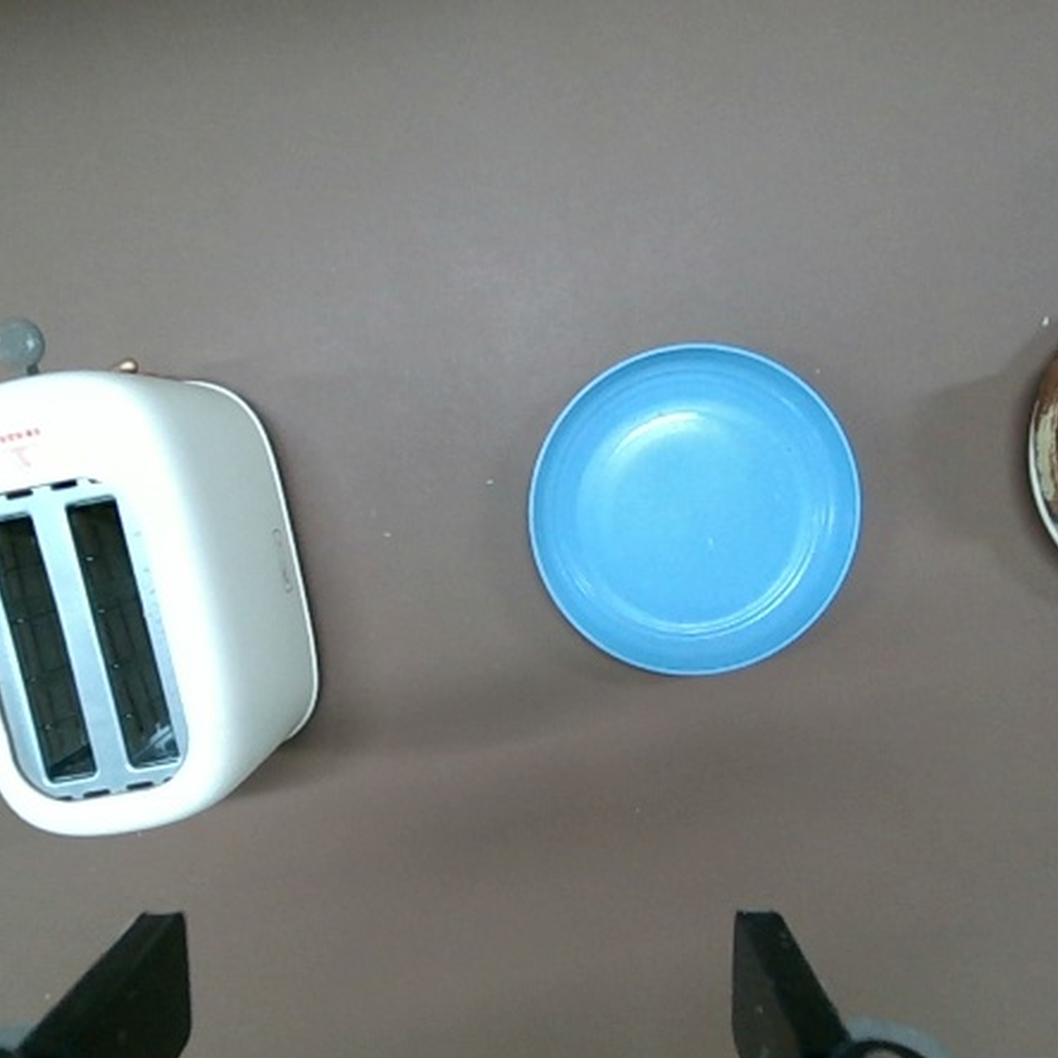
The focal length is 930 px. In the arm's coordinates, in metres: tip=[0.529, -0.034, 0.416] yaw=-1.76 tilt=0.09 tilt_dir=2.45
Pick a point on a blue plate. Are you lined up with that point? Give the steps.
Blue plate: at (696, 477)
Going straight down, the gripper lands at: (534, 569)
Offset right in the image ≈ 0.102 m
Offset up in the image ≈ 0.056 m
Image right, in the arm's axes = (cos(yaw), sin(yaw)) = (cos(-1.76), sin(-1.76)) = (-0.188, -0.982)
Image up, in the arm's axes = (-sin(yaw), cos(yaw)) = (0.982, -0.188)
Move = offset right * image right + offset up * image up = 0.102 * (-0.188, -0.982) + 0.056 * (0.982, -0.188) = (0.036, -0.111) m
New position = tip + move = (0.529, -0.034) + (0.036, -0.111) = (0.565, -0.145) m
Distance to move = sqrt(0.036^2 + (-0.111)^2) = 0.117 m
Lined up (within 0.02 m)? 0.117 >= 0.02, so no
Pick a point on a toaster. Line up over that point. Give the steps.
Toaster: at (110, 542)
Going straight down, the gripper lands at: (534, 569)
Offset right in the image ≈ -0.205 m
Offset up in the image ≈ 0.037 m
Image right, in the arm's axes = (cos(yaw), sin(yaw)) = (cos(-1.76), sin(-1.76)) = (-0.188, -0.982)
Image up, in the arm's axes = (-sin(yaw), cos(yaw)) = (0.982, -0.188)
Move = offset right * image right + offset up * image up = -0.205 * (-0.188, -0.982) + 0.037 * (0.982, -0.188) = (0.075, 0.194) m
New position = tip + move = (0.529, -0.034) + (0.075, 0.194) = (0.604, 0.160) m
Distance to move = sqrt(0.075^2 + 0.194^2) = 0.208 m
Lined up before the move (within 0.02 m)? 0.208 >= 0.02, so no
